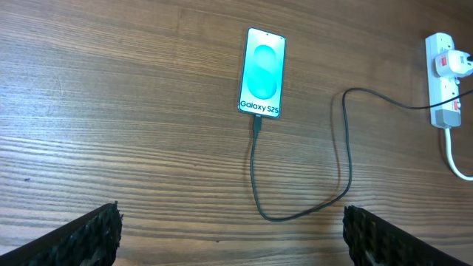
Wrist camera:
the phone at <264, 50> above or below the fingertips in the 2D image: above
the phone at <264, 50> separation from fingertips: 34.9cm
